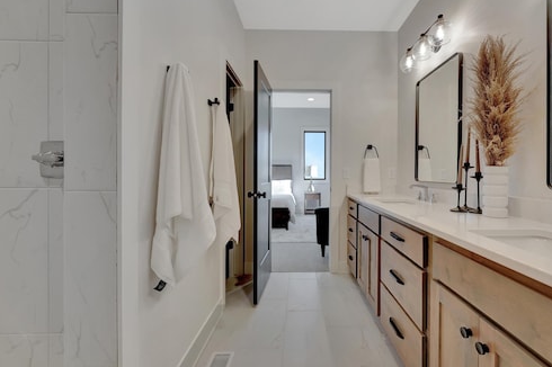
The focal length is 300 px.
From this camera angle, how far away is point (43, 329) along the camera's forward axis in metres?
1.16

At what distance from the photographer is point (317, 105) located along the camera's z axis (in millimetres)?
7278

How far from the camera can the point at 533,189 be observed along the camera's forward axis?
51.2 inches

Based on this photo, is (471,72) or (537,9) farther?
(471,72)

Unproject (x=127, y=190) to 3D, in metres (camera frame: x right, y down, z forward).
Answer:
(-0.49, 0.02, 1.08)

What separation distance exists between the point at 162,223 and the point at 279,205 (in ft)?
15.0

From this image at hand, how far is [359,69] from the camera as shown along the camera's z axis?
3.18 m

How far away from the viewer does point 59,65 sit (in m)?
1.08

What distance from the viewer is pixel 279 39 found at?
10.7 ft

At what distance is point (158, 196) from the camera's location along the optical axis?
1.32m

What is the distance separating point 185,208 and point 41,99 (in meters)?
0.63

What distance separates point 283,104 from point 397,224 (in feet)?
20.1

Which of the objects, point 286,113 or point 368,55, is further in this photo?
point 286,113

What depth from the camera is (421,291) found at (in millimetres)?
1299

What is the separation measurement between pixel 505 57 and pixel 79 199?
6.34 feet

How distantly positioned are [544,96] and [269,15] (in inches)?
99.1

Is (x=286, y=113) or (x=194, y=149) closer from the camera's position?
(x=194, y=149)

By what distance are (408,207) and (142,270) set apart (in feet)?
5.27

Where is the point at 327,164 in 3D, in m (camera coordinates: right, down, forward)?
(1.41, -0.51, 7.89)

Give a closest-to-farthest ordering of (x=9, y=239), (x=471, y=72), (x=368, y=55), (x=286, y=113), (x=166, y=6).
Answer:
(x=9, y=239) < (x=166, y=6) < (x=471, y=72) < (x=368, y=55) < (x=286, y=113)

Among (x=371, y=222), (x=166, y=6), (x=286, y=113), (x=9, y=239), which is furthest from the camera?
(x=286, y=113)

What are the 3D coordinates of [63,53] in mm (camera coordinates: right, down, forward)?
(-662, -414, 1014)

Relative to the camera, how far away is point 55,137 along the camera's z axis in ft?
3.68
